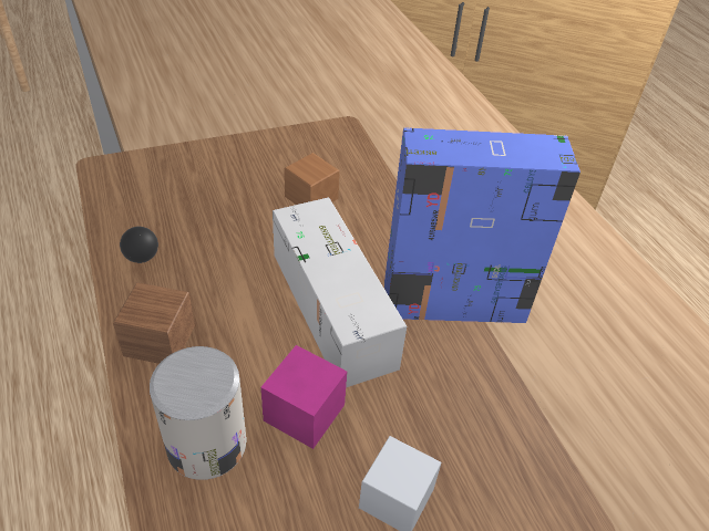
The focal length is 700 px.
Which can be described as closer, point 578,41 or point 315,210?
point 315,210

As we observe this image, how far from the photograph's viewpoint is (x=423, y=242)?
69.9 cm

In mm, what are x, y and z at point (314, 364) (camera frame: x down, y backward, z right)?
(95, -665, -39)

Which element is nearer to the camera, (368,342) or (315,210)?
(368,342)

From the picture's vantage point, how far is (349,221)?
0.896 m

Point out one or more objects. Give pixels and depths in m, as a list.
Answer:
- cube (154, 322): 0.692 m
- box (475, 222): 0.679 m
- block (311, 180): 0.870 m

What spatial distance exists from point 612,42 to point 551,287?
992 mm

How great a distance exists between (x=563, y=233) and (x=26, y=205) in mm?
1555

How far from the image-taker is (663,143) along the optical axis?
229.8cm

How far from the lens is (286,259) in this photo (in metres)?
0.789

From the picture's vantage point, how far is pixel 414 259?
716 millimetres

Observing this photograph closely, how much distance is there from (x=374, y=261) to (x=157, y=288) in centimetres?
26.1

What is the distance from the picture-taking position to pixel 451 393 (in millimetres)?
720

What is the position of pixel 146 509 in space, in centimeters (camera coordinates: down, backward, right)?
(21.6, -61.8, -18.3)

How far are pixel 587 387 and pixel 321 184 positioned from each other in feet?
1.305

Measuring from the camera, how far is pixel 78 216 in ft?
6.233

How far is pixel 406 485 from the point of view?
1.939 feet
